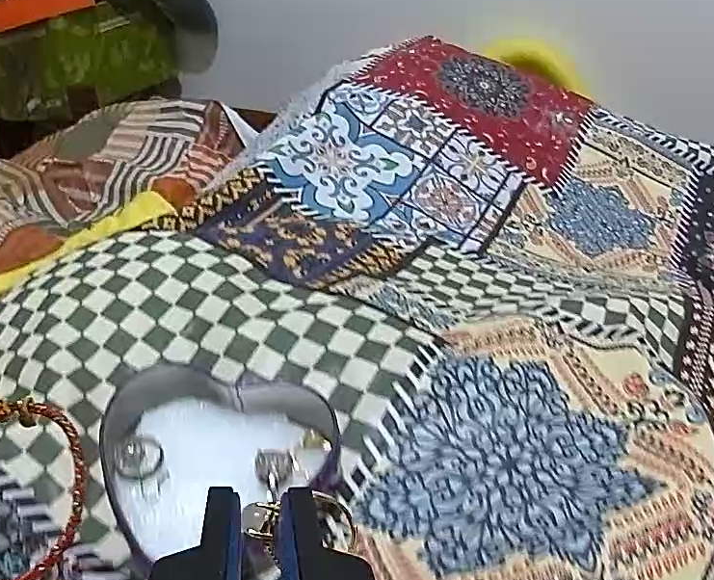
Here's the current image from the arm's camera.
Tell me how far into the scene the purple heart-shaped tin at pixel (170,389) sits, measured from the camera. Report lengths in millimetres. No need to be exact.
256 mm.
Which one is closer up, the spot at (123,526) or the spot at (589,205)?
The spot at (123,526) is the nearer one.
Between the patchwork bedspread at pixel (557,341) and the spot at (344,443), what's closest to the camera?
The spot at (344,443) is closest.
